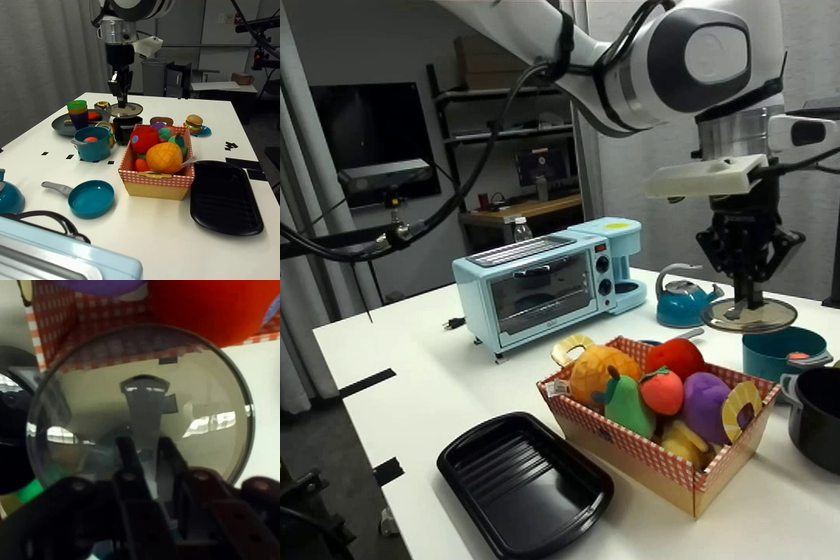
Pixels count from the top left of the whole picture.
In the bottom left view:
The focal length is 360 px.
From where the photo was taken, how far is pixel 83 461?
0.176 m

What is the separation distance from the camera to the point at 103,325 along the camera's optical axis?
309mm

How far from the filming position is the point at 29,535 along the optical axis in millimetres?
93

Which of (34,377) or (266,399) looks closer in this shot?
(34,377)

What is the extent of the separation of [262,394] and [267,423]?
0.101ft

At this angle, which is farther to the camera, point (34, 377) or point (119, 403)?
point (34, 377)

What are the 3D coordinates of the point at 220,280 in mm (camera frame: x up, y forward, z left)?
(71, 192, -40)

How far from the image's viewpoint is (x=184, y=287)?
7.81 inches

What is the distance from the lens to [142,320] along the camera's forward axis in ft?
1.027

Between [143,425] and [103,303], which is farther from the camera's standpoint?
[103,303]

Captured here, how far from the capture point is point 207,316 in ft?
0.670

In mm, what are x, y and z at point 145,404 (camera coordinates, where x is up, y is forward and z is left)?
(8, 176, -2)

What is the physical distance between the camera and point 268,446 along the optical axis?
0.391 meters

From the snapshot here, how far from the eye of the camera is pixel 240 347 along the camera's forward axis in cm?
35.0

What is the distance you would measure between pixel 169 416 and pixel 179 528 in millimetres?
58

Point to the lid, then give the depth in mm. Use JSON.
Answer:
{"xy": [103, 400], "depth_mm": 174}

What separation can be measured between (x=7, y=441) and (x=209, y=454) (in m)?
0.223

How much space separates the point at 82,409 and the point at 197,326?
86mm
